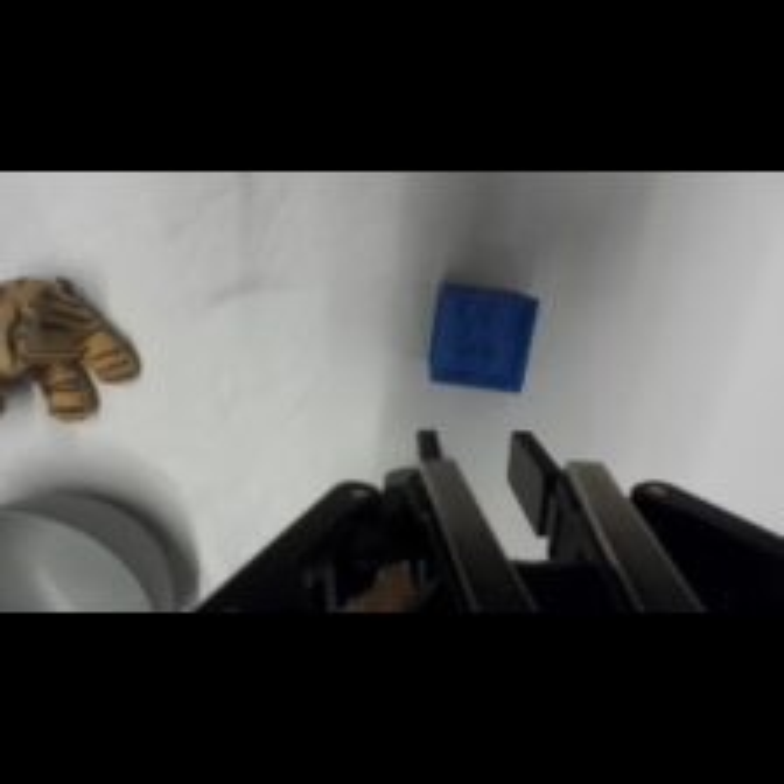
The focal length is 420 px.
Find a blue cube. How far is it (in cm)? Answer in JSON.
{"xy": [484, 337], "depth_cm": 24.6}
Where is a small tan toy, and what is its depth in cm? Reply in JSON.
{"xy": [61, 348], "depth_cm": 27.1}
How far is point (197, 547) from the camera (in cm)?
34.5
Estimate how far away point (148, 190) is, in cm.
27.7
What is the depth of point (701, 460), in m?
0.304
